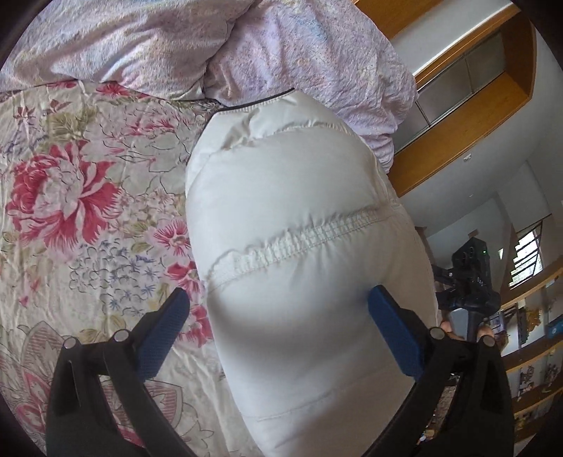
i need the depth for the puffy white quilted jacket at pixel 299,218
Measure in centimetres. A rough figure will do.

12 centimetres

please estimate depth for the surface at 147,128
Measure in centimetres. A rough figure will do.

19 centimetres

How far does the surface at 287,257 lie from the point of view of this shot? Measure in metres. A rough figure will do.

0.11 metres

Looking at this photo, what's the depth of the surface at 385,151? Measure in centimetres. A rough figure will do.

53 centimetres

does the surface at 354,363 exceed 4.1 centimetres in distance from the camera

yes

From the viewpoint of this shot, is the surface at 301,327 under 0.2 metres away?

yes

